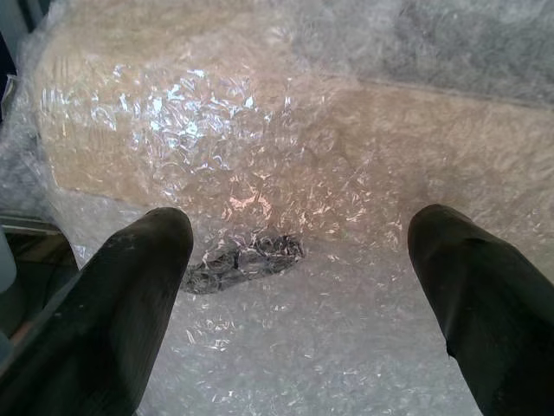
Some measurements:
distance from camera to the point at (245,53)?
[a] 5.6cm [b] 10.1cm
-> b
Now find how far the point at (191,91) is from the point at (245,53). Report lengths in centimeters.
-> 1.9cm
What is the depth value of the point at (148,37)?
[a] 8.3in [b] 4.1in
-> b
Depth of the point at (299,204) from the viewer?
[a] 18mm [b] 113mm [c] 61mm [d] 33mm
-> b
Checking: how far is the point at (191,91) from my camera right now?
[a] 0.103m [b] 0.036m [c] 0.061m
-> a
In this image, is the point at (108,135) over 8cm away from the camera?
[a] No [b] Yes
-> b
